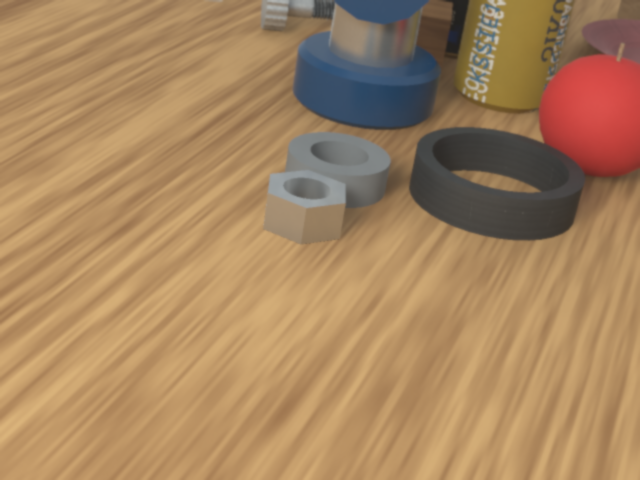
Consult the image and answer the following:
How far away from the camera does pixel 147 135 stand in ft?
2.163

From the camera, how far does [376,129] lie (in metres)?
0.715

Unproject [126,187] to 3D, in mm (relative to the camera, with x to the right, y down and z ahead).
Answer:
(-100, -27, 598)

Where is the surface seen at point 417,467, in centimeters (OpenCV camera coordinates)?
(3.6, 8.4, 42.9)

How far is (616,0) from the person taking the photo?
3.547 ft

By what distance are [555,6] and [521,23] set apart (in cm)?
2.4

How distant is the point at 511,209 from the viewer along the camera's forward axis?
0.598 metres

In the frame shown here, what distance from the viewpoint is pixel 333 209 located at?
56.9 cm

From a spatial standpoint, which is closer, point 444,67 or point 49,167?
point 49,167

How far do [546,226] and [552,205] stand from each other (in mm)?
12

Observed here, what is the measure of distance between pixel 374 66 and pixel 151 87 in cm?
14.0

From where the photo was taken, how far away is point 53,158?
61.6 centimetres

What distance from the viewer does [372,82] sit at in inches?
27.42

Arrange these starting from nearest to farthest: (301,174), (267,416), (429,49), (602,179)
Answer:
(267,416) < (301,174) < (602,179) < (429,49)

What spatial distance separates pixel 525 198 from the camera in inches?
23.50

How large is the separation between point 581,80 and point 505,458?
0.967 ft

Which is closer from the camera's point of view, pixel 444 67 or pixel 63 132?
pixel 63 132

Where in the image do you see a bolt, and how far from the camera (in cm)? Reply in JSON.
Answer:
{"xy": [293, 8], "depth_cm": 84.8}
